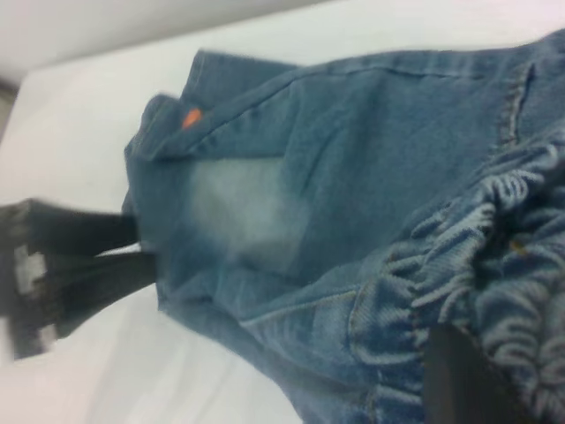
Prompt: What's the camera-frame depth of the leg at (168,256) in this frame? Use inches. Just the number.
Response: 16.2

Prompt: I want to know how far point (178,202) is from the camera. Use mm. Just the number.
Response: 439

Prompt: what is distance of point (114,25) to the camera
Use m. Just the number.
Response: 0.656

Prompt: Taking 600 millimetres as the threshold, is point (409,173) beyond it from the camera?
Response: no

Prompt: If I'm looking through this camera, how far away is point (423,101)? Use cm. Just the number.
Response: 32.3

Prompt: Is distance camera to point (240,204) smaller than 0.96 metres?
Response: yes

